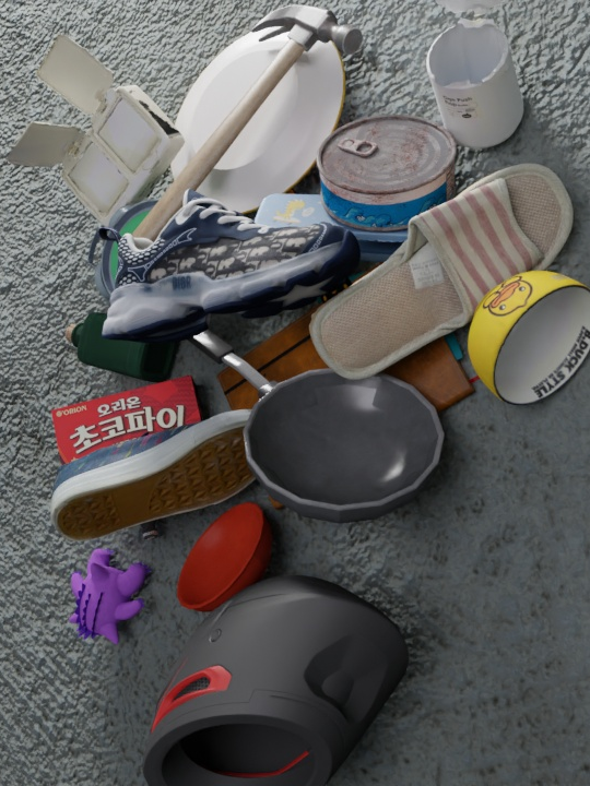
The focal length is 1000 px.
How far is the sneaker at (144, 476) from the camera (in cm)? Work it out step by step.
Opposite edges: (51, 520), (245, 440)
Physical span across the view: about 20.9 cm
Span in the image = sqrt((245 - 51)^2 + (520 - 440)^2) = 210 px
Depth = focal length * physical span / span in the image = 1000 * 20.9 / 210 = 99.5 cm
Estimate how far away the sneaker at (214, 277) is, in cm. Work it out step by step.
Opposite edges: (106, 311), (359, 246)
Physical span across the view: about 24.3 cm
Span in the image = sqrt((359 - 106)^2 + (311 - 246)^2) = 261 px
Depth = focal length * physical span / span in the image = 1000 * 24.3 / 261 = 93.1 cm
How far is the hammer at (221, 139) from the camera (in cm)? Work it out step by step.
Opposite edges: (132, 234), (354, 28)
Physical span across the view: about 31.4 cm
Span in the image = sqrt((354 - 132)^2 + (234 - 28)^2) = 303 px
Depth = focal length * physical span / span in the image = 1000 * 31.4 / 303 = 103.6 cm
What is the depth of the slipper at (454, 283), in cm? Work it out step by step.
Opposite edges: (321, 355), (563, 184)
Physical span across the view: about 26.4 cm
Span in the image = sqrt((563 - 321)^2 + (355 - 184)^2) = 296 px
Depth = focal length * physical span / span in the image = 1000 * 26.4 / 296 = 89.2 cm
